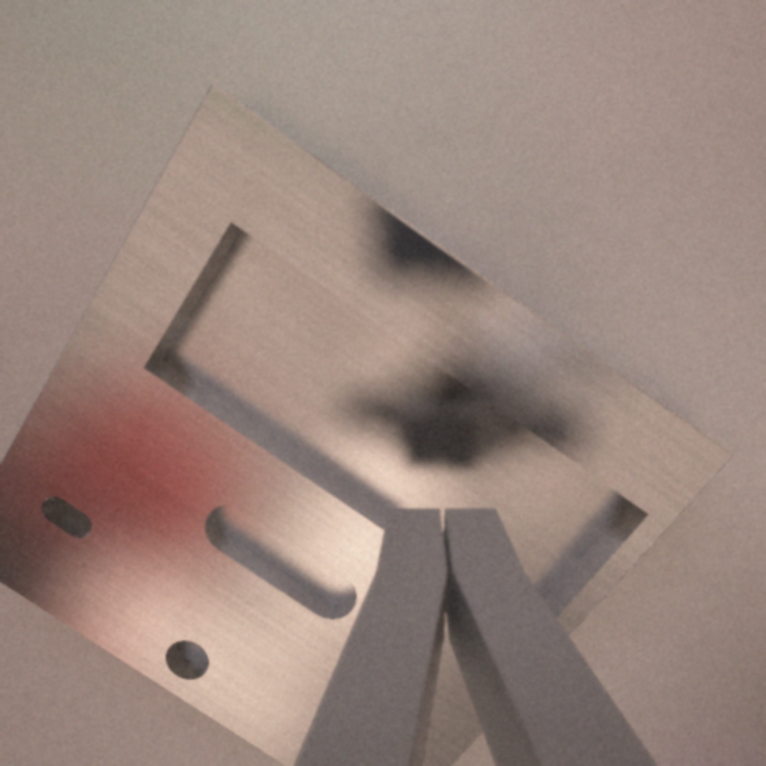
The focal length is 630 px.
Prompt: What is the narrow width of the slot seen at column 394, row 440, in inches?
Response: 1.5 inches

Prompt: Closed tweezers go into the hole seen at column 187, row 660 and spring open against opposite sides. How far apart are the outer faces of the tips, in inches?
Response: 0.4 inches

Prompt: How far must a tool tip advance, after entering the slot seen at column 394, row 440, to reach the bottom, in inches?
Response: 0.4 inches

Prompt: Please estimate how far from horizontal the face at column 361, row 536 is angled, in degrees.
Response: 0°

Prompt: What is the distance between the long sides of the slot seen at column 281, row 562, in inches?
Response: 0.5 inches

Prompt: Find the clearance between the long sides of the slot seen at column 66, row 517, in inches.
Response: 0.3 inches

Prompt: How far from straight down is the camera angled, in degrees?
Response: 14°

